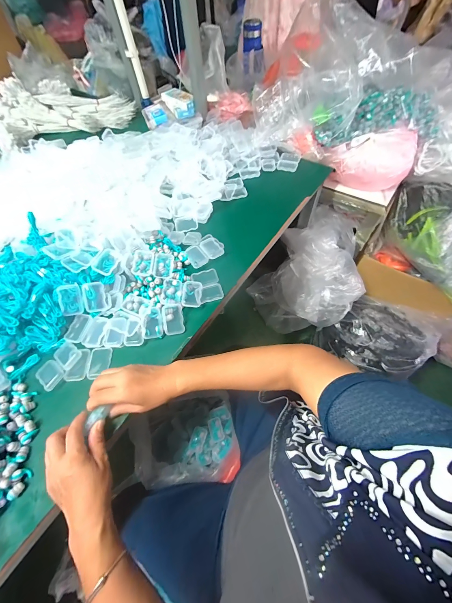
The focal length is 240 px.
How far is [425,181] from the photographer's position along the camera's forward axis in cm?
75.1

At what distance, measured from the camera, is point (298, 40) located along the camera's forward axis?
0.618m

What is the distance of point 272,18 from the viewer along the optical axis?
1.110m

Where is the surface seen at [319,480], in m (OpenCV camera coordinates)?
(0.098, 0.187, 0.251)

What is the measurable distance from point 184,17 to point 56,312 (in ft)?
2.574

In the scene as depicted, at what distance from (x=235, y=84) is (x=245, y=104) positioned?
15.88 inches

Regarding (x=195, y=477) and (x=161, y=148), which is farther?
(x=161, y=148)

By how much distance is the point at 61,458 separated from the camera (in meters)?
0.321

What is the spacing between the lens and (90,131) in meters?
0.860

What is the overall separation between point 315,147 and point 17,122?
100.6 cm

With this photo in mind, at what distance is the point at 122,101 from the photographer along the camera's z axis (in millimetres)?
918

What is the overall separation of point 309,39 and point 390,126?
11.91 inches

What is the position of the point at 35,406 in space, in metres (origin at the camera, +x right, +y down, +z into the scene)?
(-0.318, 0.174, 0.400)

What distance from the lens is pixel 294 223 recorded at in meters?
0.869

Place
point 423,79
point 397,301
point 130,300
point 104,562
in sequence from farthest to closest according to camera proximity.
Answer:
point 397,301
point 423,79
point 130,300
point 104,562

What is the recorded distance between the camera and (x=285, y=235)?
2.748ft

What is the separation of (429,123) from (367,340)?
665 mm

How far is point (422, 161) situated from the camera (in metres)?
0.719

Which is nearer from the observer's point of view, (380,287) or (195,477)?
(195,477)

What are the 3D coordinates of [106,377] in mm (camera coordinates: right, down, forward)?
(-178, 113, 359)

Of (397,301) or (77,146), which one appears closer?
(77,146)

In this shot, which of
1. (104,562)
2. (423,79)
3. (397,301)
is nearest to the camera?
(104,562)

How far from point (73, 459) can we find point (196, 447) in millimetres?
355
